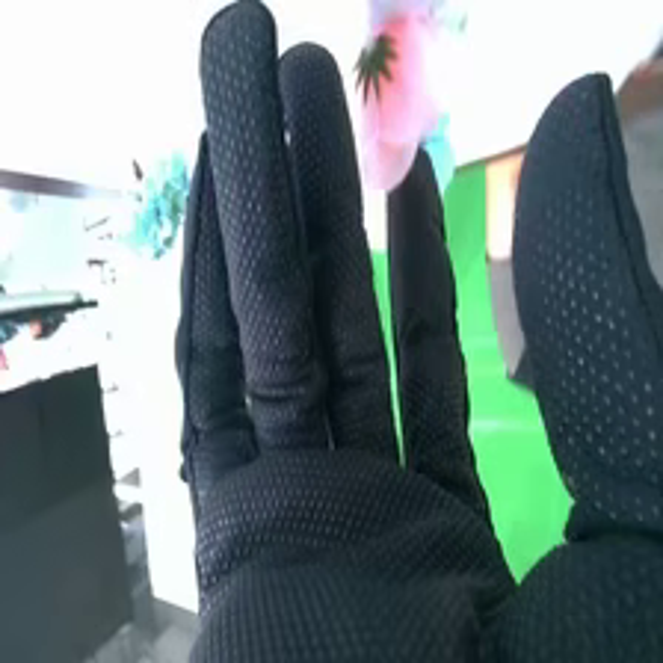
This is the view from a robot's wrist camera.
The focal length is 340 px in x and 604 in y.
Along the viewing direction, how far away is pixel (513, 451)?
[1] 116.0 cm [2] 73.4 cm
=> 1
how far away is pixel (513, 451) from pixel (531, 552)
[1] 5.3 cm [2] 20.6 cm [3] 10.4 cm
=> 2
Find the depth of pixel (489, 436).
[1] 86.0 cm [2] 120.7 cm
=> 2
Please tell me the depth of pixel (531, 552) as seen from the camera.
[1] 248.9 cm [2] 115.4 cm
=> 2
